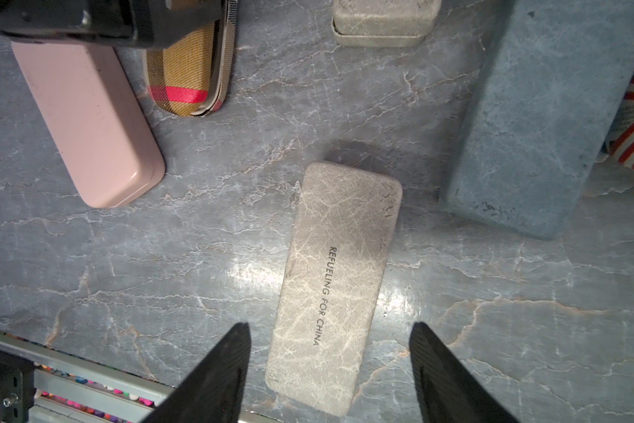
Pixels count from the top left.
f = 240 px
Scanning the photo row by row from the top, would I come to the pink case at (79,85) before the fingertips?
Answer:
yes
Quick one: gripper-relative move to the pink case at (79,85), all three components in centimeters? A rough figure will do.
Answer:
left 21; up 8; forward 15
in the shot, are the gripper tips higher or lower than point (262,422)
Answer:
higher
